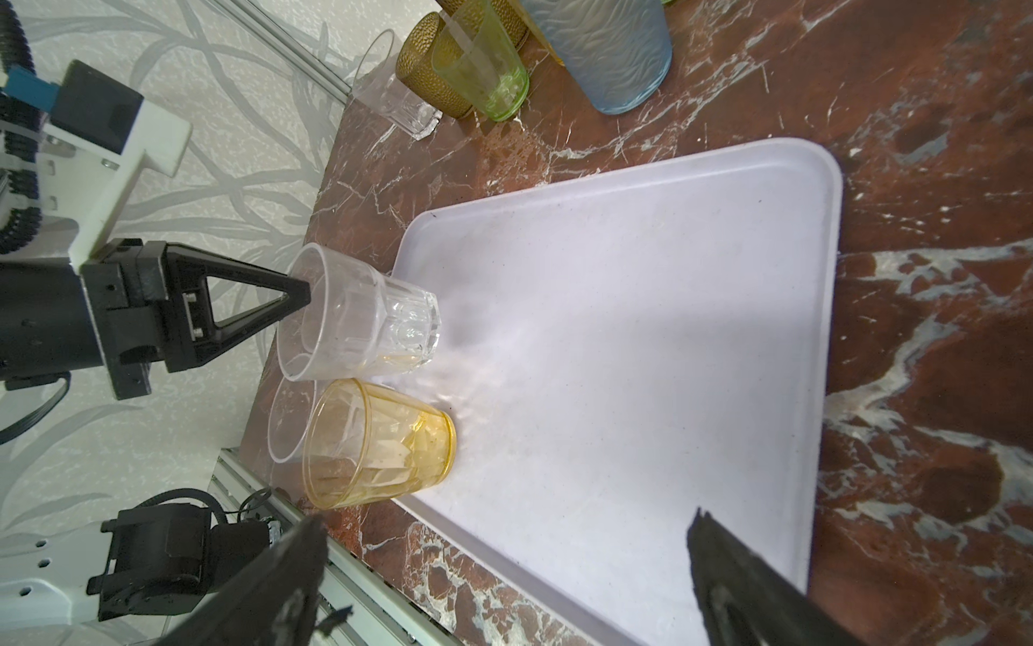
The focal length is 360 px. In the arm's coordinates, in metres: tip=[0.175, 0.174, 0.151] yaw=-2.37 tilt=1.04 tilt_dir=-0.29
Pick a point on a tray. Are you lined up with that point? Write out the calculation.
Tray: pixel (670, 335)
Where the gripper would land if it went straight down: (666, 508)
Offset right in the image ≈ 0.018 m
Offset up in the image ≈ 0.089 m
Image right, in the arm's axes = (cos(yaw), sin(yaw)) = (cos(-2.37), sin(-2.37)) = (-0.717, -0.697)
Image up, in the arm's axes = (-sin(yaw), cos(yaw)) = (0.697, -0.717)
Move = offset right · image right + offset up · image up = 0.018 · (-0.717, -0.697) + 0.089 · (0.697, -0.717) = (0.049, -0.076) m
New position = tip + move = (0.175, 0.174) + (0.049, -0.076) = (0.224, 0.098) m
Length of the move = √(0.049² + (-0.076)²) = 0.090 m
Lined up (within 0.02 m)? 0.090 ≥ 0.02, so no
